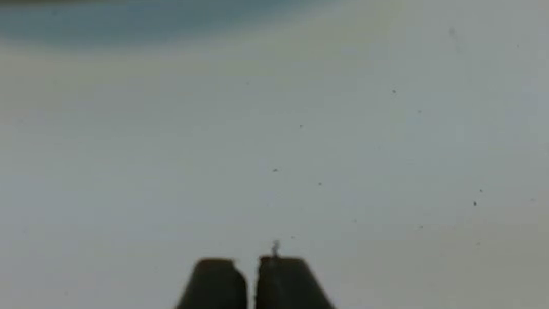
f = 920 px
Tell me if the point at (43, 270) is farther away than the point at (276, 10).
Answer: No.
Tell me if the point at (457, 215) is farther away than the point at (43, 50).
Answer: No.
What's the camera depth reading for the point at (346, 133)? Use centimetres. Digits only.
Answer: 32.8
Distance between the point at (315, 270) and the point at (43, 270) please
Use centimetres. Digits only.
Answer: 8.6
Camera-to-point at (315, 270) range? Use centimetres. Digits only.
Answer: 28.8
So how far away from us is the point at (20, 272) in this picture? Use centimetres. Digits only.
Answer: 29.4
